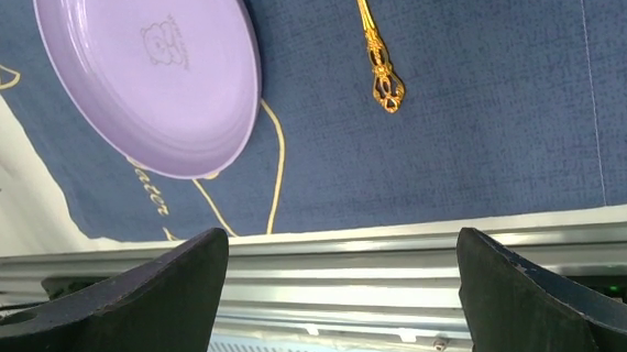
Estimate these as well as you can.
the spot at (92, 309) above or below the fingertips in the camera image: Below.
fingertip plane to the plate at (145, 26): 21 cm.
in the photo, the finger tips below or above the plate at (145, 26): Below.
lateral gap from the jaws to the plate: Left by 15 cm.
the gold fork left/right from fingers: Right by 3 cm.
